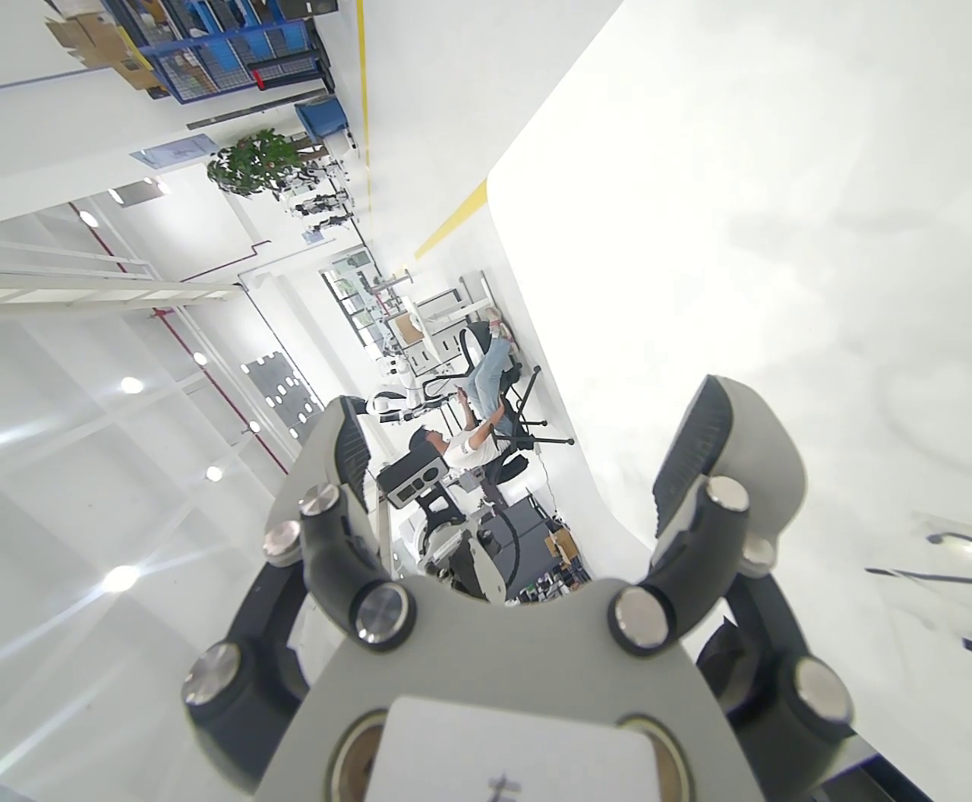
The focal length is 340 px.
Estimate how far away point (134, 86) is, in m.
3.199
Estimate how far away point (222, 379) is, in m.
5.461
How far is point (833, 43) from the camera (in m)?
0.125
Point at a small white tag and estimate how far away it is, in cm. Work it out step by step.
Location: (440, 750)
Endpoints: (379, 749), (652, 749)
Size in pixels = 652 - 379 = 273 px
Actual size ≈ 3.6 cm
Distance = focal length * actual size / size in pixels = 340 * 3.6 / 273 = 4.5 cm
